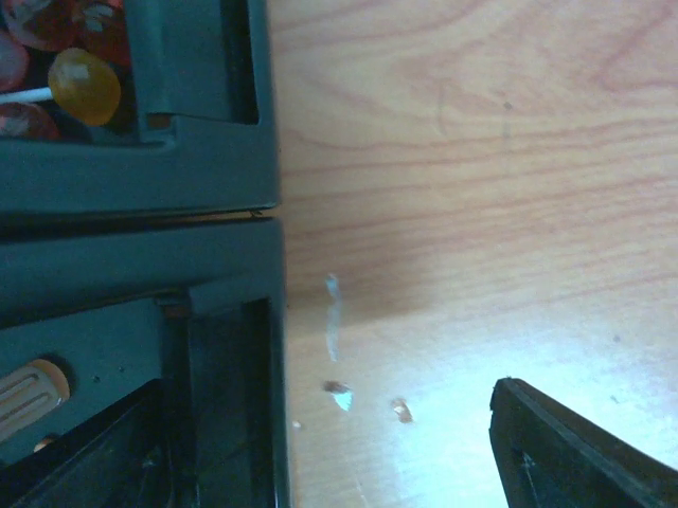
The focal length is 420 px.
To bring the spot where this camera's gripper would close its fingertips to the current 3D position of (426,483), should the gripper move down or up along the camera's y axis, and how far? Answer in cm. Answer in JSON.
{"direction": "down", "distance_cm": 3.6}

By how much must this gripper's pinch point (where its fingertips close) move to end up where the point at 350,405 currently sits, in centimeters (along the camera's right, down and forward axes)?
(0.4, 0.9, 2.5)

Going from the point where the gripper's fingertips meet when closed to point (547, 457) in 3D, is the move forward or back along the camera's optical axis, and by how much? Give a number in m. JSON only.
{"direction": "back", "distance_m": 0.024}

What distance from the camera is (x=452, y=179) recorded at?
11.4 cm

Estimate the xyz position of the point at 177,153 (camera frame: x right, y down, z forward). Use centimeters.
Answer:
(-2.5, -1.6, 6.5)

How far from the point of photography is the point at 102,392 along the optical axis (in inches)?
4.21

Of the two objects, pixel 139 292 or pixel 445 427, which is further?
pixel 445 427

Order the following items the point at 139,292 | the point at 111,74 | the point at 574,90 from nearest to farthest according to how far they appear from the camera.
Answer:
the point at 139,292 < the point at 111,74 < the point at 574,90

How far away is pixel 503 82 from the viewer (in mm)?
111

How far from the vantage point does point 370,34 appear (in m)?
0.106

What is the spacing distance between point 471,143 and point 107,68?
91 millimetres

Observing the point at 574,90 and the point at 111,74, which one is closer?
the point at 111,74

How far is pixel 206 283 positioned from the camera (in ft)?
0.229

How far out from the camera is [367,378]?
0.393ft

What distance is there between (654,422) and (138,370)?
0.159m

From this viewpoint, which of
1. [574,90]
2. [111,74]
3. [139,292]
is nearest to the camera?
[139,292]

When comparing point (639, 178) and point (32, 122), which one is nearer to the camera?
point (32, 122)

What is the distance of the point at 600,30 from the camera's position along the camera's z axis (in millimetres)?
112

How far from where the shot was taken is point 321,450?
4.79 inches

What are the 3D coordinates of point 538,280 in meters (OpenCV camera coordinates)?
(0.060, 0.007, 0.121)

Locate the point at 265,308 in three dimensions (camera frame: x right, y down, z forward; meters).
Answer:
(-0.014, 0.011, 0.084)

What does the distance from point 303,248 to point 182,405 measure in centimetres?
5.1

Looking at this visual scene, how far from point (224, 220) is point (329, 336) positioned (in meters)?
0.054

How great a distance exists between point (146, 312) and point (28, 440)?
4.4 cm

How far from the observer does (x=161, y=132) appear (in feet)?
0.214

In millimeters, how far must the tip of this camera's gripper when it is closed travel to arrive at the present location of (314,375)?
24

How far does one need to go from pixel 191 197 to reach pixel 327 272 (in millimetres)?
53
